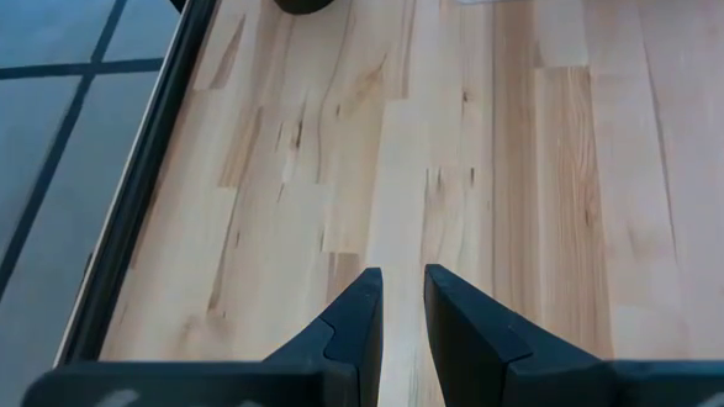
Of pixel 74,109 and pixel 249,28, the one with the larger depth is pixel 74,109.
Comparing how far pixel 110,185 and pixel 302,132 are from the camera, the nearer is pixel 302,132.
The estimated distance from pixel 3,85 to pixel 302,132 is 7.5 ft.
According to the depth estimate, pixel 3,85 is 6.2 ft from the camera.
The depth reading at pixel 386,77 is 1.3 ft.
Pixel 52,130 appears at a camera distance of 5.6 ft.
